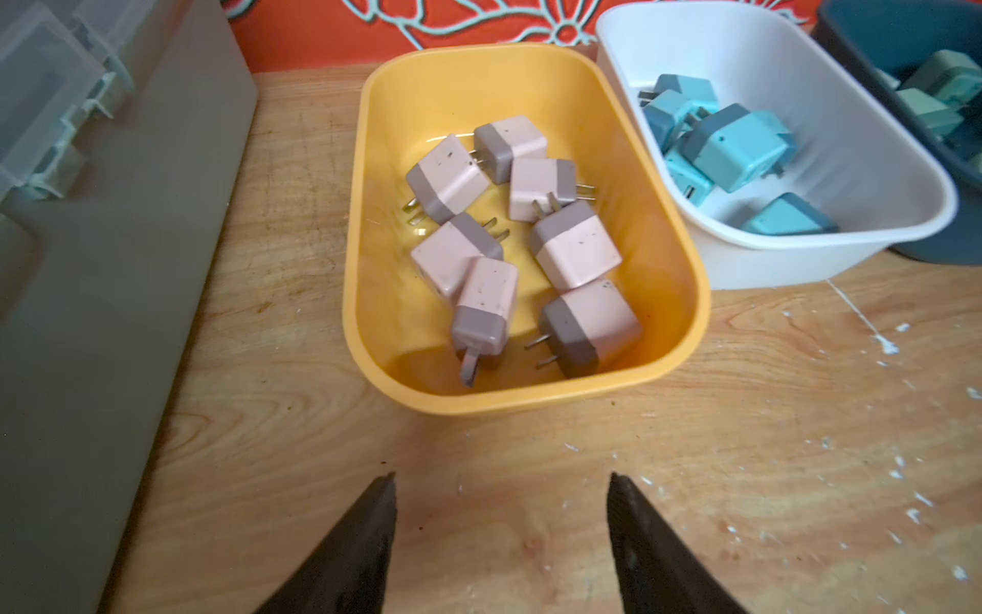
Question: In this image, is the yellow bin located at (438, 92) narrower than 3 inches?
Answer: No.

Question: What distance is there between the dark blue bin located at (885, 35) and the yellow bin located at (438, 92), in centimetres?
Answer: About 41.4 centimetres, straight-line.

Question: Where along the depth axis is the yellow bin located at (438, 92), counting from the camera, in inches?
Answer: Its depth is about 10.5 inches.

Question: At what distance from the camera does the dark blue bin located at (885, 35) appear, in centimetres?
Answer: The dark blue bin located at (885, 35) sits about 31.5 centimetres away.

